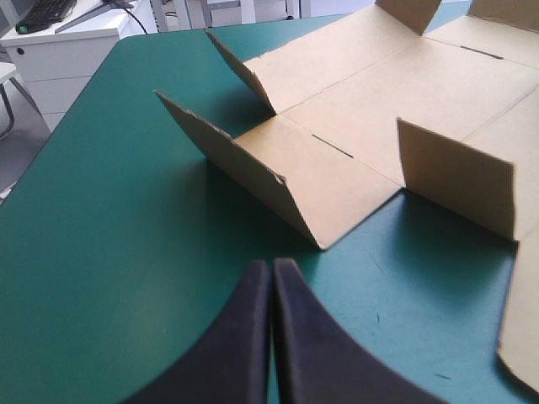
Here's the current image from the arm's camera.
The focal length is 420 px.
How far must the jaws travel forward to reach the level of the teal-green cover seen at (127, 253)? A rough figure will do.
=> Looks like 0.21 meters.
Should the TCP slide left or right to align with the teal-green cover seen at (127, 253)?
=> I'm going with left.
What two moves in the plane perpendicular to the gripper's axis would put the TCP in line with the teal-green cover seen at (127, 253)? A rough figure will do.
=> Go 0.12 meters left and 0.11 meters down.
